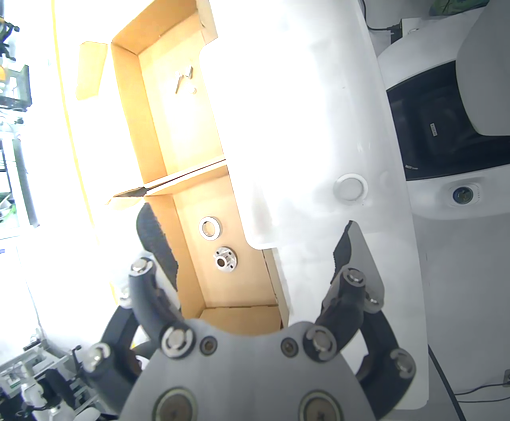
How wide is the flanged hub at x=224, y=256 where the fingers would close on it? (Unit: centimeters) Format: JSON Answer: {"estimate_cm": 4.9}
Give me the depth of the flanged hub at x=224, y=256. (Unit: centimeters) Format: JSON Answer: {"estimate_cm": 40.0}
